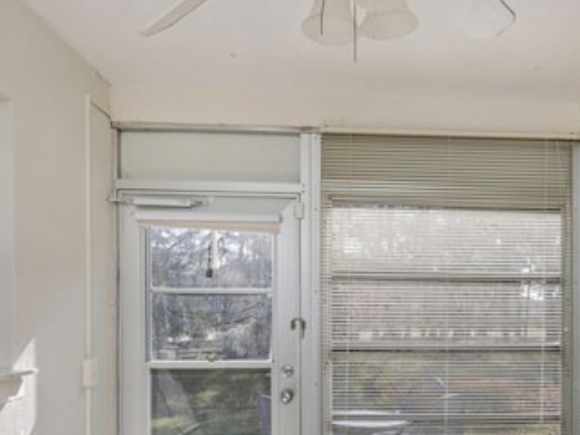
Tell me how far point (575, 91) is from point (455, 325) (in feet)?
4.50

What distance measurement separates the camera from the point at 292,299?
10.3 feet

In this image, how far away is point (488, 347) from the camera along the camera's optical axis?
293cm

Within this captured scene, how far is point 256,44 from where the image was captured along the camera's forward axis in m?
2.65

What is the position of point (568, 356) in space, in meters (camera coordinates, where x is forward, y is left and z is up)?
(2.89, -1.48, -0.74)

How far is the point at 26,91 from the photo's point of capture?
247 centimetres

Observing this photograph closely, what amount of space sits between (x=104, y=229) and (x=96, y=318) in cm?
44

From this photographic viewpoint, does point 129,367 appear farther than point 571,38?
Yes

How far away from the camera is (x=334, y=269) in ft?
10.2

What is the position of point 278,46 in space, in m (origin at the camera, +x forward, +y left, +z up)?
(2.65, 0.03, 0.73)

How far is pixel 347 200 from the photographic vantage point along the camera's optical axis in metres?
3.14

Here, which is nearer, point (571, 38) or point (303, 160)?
point (571, 38)

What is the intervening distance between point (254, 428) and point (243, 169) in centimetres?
137

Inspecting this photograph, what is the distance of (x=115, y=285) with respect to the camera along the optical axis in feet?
10.6

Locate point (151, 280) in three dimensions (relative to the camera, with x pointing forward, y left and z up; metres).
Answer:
(3.27, 0.70, -0.34)

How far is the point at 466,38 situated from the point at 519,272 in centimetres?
125

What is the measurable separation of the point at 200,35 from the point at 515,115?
5.41ft

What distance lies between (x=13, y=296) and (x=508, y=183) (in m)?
2.30

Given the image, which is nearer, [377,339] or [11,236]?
[11,236]

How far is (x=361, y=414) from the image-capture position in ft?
9.79

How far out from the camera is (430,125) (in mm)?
3127
